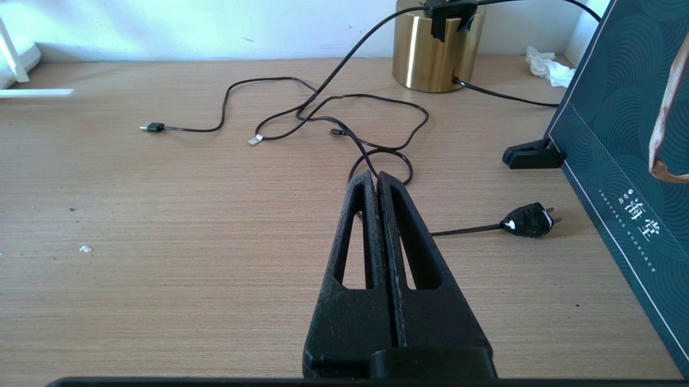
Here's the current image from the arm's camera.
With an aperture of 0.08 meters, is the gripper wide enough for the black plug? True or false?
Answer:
true
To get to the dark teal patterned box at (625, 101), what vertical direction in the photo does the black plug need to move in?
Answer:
up
